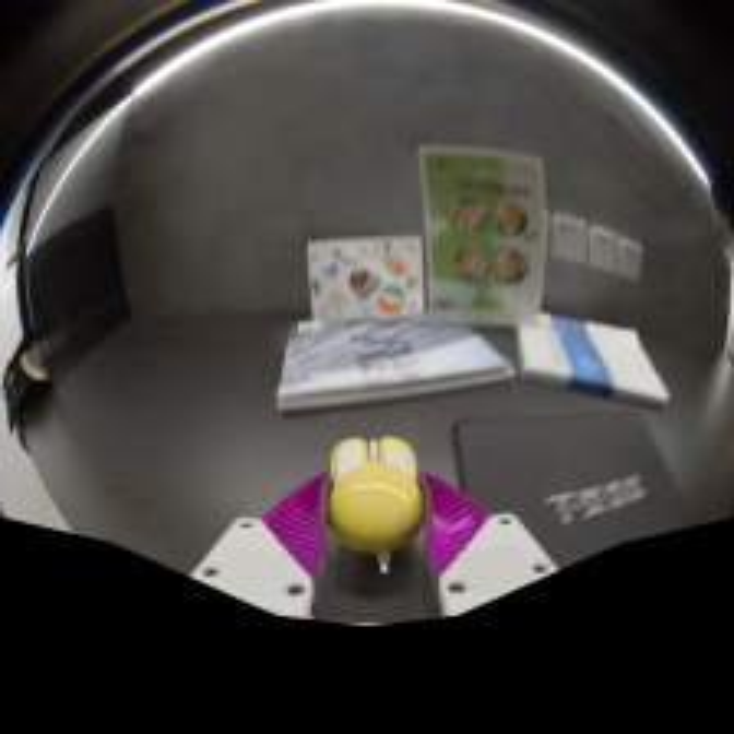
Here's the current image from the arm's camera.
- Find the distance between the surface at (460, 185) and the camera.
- 37.5 cm.
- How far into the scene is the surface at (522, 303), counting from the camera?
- 45.7 cm.
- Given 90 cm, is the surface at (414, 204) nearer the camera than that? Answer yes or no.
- Yes.
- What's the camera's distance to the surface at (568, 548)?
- 14.8 cm.
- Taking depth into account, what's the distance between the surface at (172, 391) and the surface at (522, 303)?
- 60.4 cm.
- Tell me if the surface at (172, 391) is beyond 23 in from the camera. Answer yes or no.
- No.
